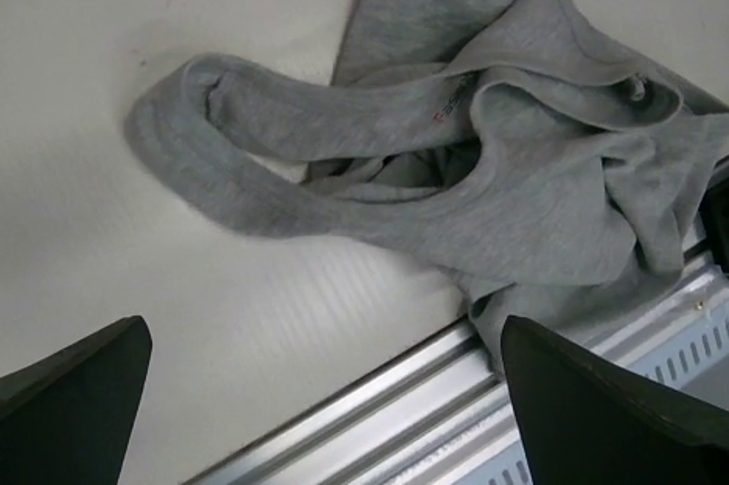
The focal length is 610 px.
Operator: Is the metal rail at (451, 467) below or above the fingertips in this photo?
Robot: below
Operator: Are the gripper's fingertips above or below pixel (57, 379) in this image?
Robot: above
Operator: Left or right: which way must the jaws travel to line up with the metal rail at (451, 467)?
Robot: right
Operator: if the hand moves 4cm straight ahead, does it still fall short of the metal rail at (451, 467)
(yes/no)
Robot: yes
